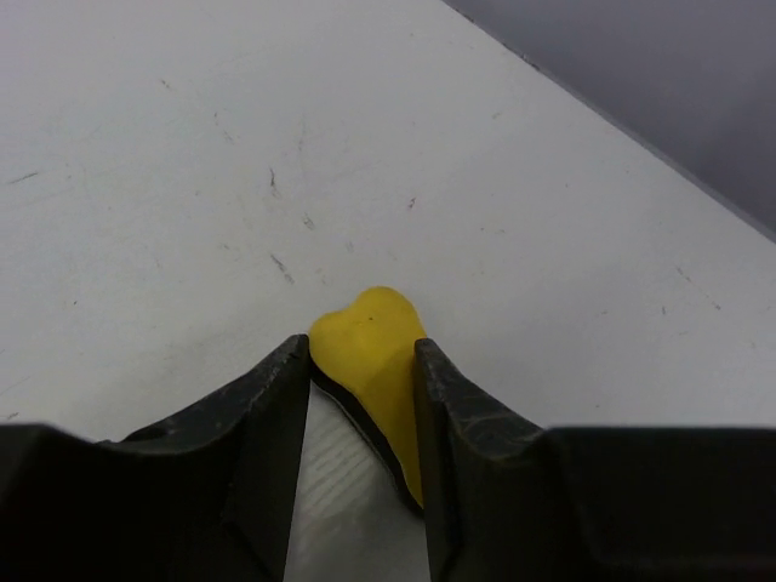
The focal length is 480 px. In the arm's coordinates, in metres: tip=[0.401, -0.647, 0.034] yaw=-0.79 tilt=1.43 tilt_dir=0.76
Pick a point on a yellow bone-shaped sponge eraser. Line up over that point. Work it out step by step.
Yellow bone-shaped sponge eraser: at (361, 344)
Going straight down, the gripper lands at: (361, 349)
Gap right in the image ≈ 0.000 m
Gap up in the image ≈ 0.000 m
Image right, in the arm's axes = (cos(yaw), sin(yaw)) = (cos(-0.79), sin(-0.79)) = (0.704, -0.710)
Image up, in the arm's axes = (-sin(yaw), cos(yaw)) = (0.710, 0.704)
Move = gap right × image right + gap up × image up = 0.000 × (0.704, -0.710) + 0.000 × (0.710, 0.704) = (0.000, 0.000) m
New position = tip + move = (0.401, -0.647) + (0.000, 0.000) = (0.401, -0.647) m
Distance to move = √(0.000² + 0.000²) = 0.000 m
Lined up already (within 0.02 m)? 0.000 < 0.02, so yes
